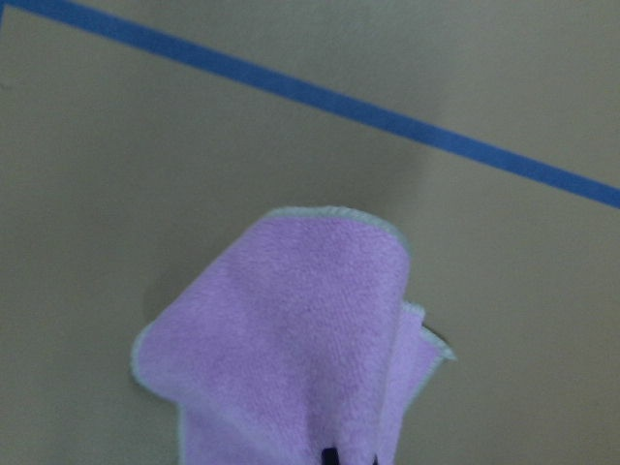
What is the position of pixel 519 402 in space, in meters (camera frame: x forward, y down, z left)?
(0.260, 0.100, -0.121)

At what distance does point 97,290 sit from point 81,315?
1.5 centimetres

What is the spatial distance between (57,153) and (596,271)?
287mm

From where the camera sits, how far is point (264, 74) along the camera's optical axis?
0.692ft

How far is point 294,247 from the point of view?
20.8 centimetres

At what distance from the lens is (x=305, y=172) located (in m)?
0.22

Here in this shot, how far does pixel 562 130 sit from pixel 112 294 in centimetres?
24.4

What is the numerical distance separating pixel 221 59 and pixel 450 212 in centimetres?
13.7

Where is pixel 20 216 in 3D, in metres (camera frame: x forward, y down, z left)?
(0.207, -0.007, 0.134)

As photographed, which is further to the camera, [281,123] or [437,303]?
[437,303]

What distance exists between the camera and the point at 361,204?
227 mm

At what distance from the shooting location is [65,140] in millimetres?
204

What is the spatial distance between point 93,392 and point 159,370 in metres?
0.04

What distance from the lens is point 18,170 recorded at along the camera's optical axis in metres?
0.20

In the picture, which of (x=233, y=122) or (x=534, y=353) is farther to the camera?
(x=534, y=353)

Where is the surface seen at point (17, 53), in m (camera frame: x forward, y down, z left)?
(0.196, -0.078, 0.129)

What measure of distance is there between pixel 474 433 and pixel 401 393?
2.37 inches

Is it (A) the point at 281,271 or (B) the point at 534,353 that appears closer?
(A) the point at 281,271

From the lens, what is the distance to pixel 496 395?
0.26 m

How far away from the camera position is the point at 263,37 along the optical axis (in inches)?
8.19

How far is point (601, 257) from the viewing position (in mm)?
251
